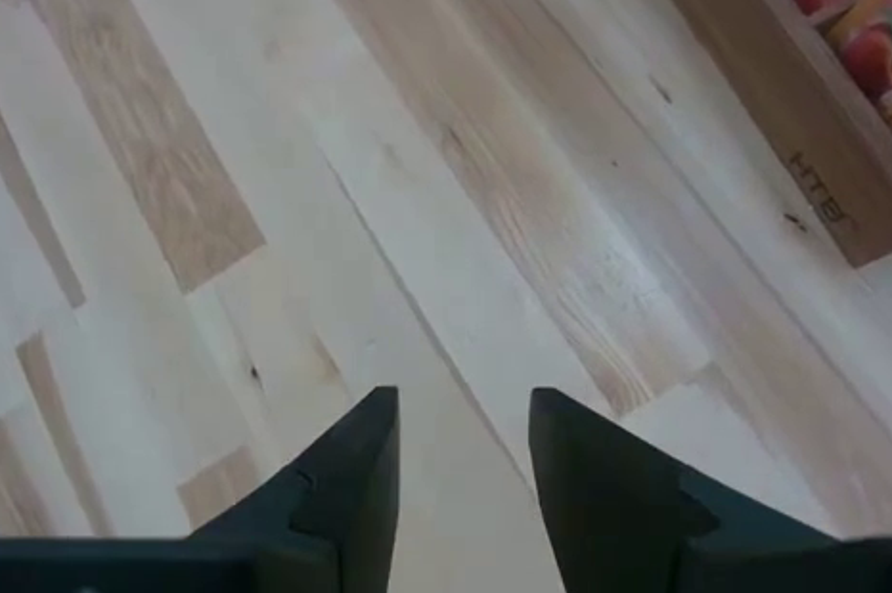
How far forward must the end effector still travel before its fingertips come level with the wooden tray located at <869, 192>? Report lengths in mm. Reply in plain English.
Along the gripper's pointing direction, the wooden tray located at <869, 192> lies ahead of the fingertips by 121 mm.
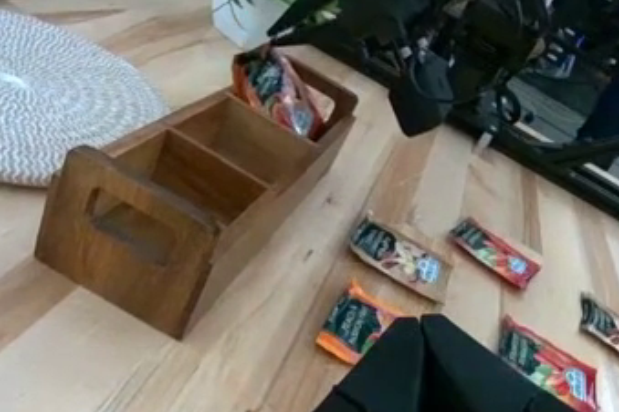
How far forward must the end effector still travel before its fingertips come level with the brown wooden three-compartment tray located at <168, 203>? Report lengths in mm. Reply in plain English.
Along the gripper's pointing direction, the brown wooden three-compartment tray located at <168, 203> lies ahead of the fingertips by 136 mm.
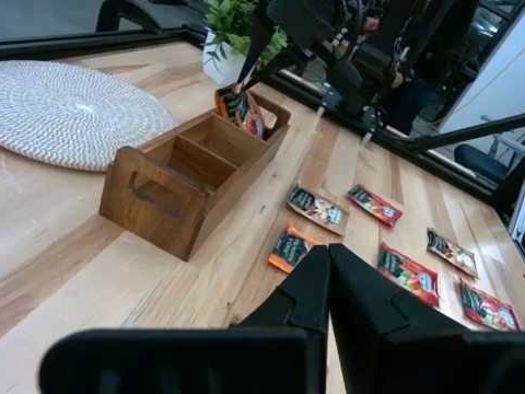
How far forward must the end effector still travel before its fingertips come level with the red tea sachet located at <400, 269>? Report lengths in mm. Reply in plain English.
Along the gripper's pointing direction, the red tea sachet located at <400, 269> lies ahead of the fingertips by 247 mm.
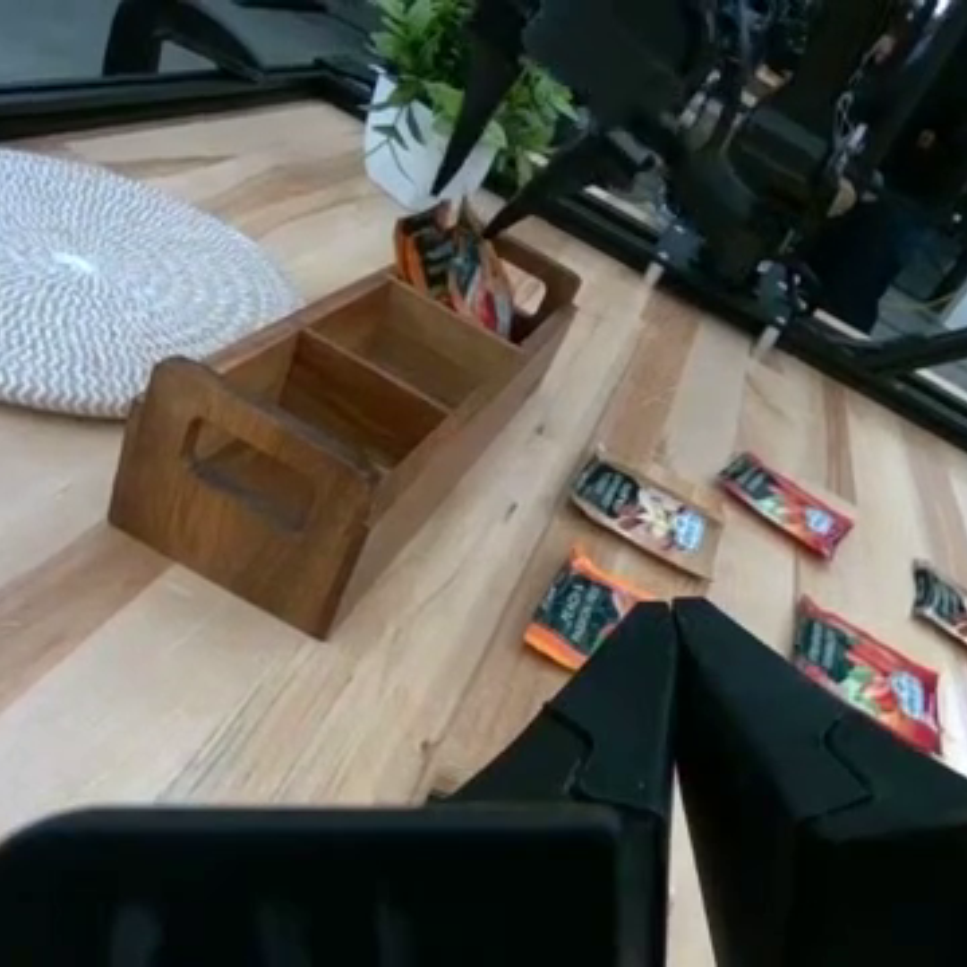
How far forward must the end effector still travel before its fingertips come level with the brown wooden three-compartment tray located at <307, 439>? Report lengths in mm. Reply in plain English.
Along the gripper's pointing direction, the brown wooden three-compartment tray located at <307, 439> lies ahead of the fingertips by 136 mm.
